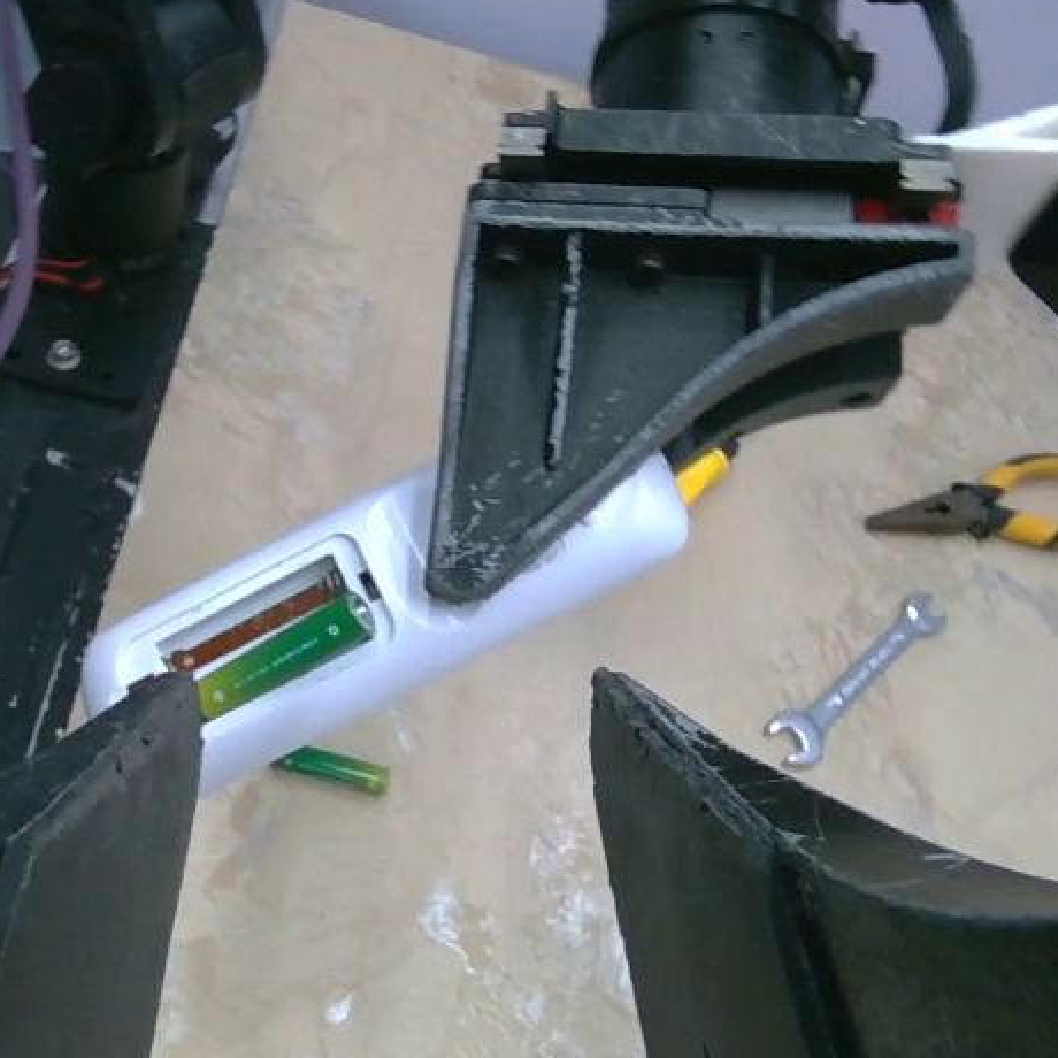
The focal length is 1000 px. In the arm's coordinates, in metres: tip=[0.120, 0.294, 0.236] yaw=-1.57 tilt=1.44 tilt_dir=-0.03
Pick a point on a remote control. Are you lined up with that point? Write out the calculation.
Remote control: at (405, 599)
Going straight down, the gripper lands at: (233, 983)
Gap right in the image ≈ 0.013 m
Gap up in the image ≈ 0.047 m
Image right, in the arm's axes = (cos(yaw), sin(yaw)) = (cos(-1.57), sin(-1.57)) = (0.001, -1.000)
Image up, in the arm's axes = (-sin(yaw), cos(yaw)) = (1.000, 0.001)
Move = gap right · image right + gap up · image up = 0.013 · (0.001, -1.000) + 0.047 · (1.000, 0.001) = (0.047, -0.013) m
New position = tip + move = (0.120, 0.294) + (0.047, -0.013) = (0.167, 0.281) m
Length of the move = √(0.047² + (-0.013)²) = 0.049 m
Lined up (within 0.02 m)? 0.049 ≥ 0.02, so no
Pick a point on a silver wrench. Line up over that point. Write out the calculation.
Silver wrench: at (854, 679)
Going straight down, the gripper lands at: (233, 983)
Gap right in the image ≈ 0.263 m
Gap up in the image ≈ 0.139 m
Image right, in the arm's axes = (cos(yaw), sin(yaw)) = (cos(-1.57), sin(-1.57)) = (0.001, -1.000)
Image up, in the arm's axes = (-sin(yaw), cos(yaw)) = (1.000, 0.001)
Move = gap right · image right + gap up · image up = 0.263 · (0.001, -1.000) + 0.139 · (1.000, 0.001) = (0.139, -0.263) m
New position = tip + move = (0.120, 0.294) + (0.139, -0.263) = (0.259, 0.031) m
Length of the move = √(0.139² + (-0.263)²) = 0.297 m
Lined up to begin with (within 0.02 m)? 0.297 ≥ 0.02, so no
